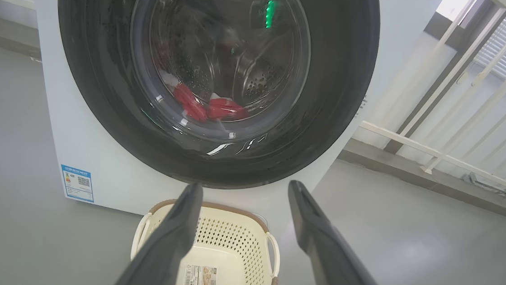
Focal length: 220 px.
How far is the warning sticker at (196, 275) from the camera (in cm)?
52.8
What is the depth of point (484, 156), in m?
1.484
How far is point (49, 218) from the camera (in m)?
0.511
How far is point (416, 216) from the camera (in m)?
1.084
